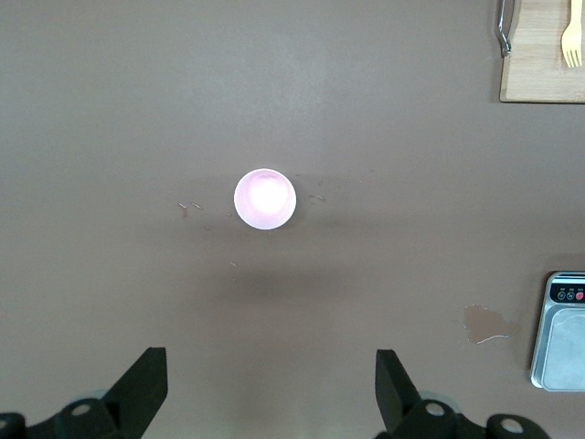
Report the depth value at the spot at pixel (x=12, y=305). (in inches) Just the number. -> 21.3
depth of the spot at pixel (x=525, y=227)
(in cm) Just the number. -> 54.5
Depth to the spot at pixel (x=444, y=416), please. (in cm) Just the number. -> 10.0
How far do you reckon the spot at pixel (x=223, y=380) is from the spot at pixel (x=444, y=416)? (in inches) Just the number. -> 21.6
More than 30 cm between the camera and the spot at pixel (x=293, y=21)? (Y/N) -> Y
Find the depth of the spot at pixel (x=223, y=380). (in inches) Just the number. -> 22.9
